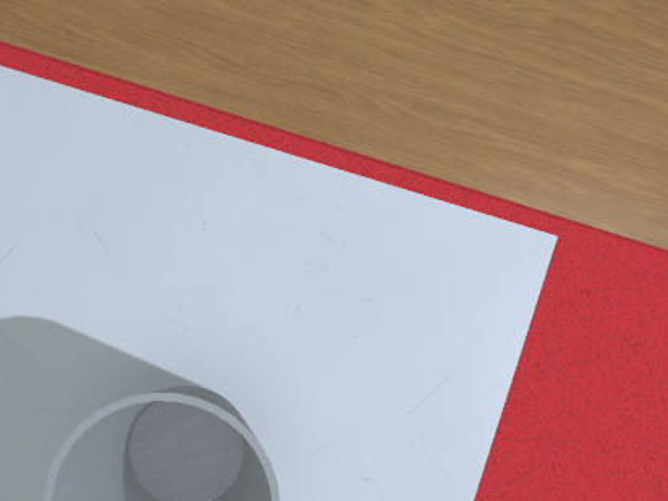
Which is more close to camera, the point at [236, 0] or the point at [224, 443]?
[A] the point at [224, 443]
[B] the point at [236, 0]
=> A
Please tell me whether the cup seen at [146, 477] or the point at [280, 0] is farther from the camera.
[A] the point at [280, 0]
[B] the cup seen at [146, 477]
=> A
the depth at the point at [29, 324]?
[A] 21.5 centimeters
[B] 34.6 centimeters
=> B
